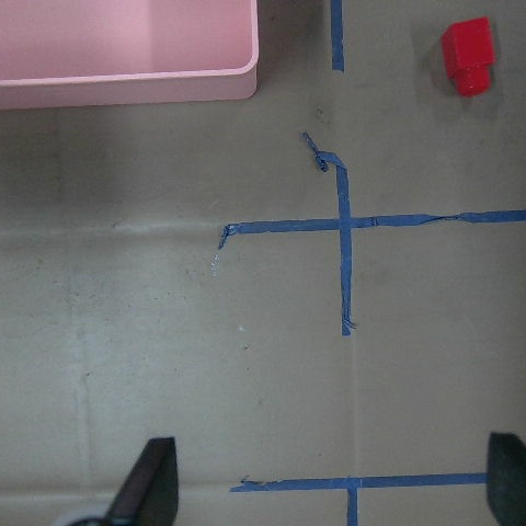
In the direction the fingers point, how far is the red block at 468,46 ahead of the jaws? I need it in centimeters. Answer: Approximately 28.0cm.
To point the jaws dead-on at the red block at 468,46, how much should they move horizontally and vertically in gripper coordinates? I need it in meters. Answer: Right 0.131m / up 0.205m.
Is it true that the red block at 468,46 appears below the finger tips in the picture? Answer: No.
